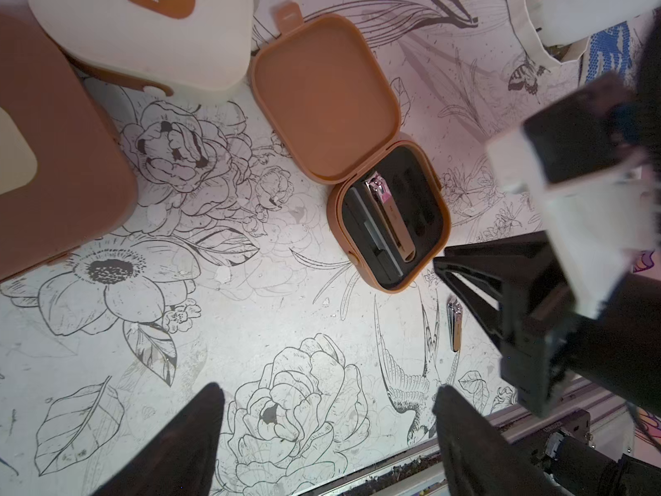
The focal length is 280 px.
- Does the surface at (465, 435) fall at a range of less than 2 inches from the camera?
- no
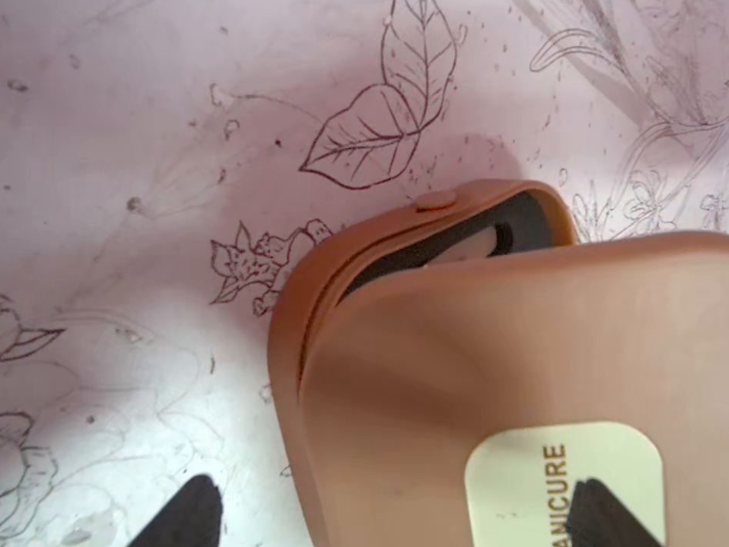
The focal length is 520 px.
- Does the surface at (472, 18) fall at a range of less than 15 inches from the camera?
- yes
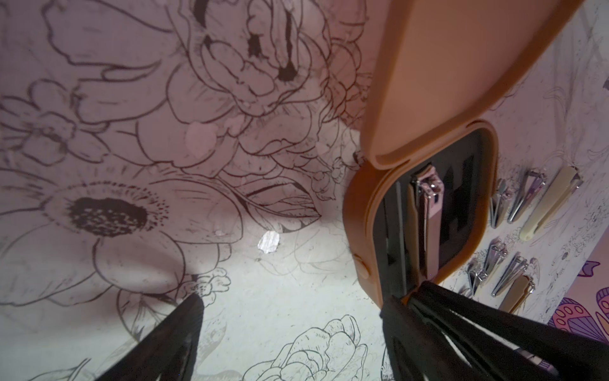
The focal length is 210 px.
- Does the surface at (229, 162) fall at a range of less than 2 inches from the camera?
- no
